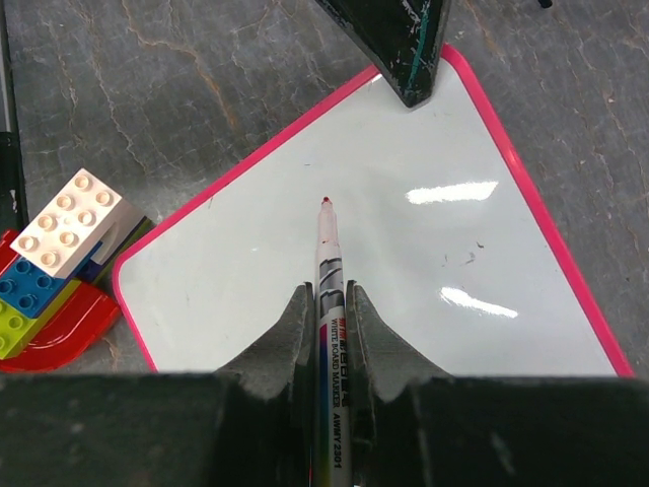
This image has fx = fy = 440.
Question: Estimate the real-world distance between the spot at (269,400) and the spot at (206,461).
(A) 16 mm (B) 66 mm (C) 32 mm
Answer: A

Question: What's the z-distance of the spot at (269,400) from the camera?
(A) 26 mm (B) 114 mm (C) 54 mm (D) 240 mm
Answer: C

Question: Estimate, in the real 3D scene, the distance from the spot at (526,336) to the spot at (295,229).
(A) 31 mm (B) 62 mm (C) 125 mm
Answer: C

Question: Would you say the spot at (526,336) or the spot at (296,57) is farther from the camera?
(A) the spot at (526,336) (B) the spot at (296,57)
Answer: B

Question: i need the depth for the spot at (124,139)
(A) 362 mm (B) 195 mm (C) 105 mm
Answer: A

